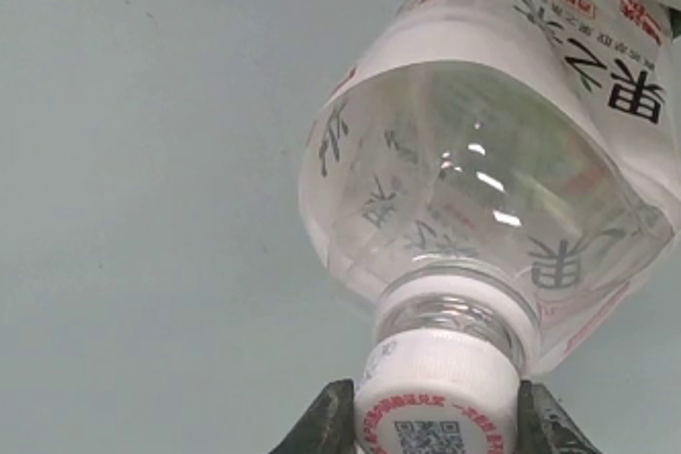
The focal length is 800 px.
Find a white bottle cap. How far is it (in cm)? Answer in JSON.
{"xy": [436, 393], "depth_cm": 13.4}
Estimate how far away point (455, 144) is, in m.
0.17
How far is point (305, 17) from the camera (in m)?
0.44
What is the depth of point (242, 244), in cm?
47.6
